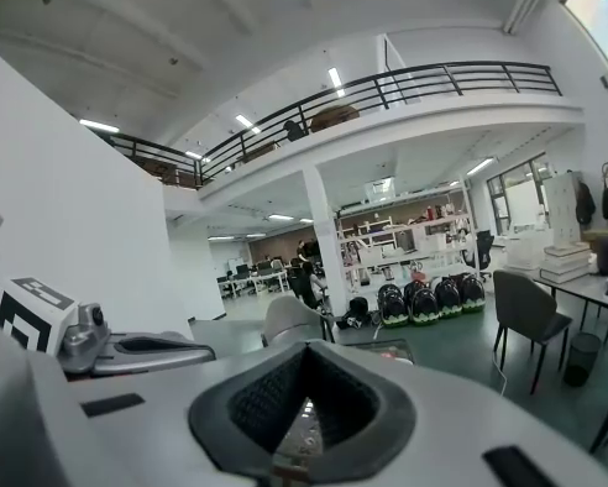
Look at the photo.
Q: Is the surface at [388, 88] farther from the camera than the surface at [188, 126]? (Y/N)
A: N
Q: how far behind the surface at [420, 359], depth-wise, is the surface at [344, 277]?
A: 4.6 feet
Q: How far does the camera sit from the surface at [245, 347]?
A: 7.9 feet
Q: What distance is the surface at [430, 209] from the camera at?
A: 7.4 feet
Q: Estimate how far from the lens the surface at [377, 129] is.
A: 7.5 feet
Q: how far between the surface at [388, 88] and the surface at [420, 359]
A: 12.4 feet
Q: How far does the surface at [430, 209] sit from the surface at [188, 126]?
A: 18.7 feet
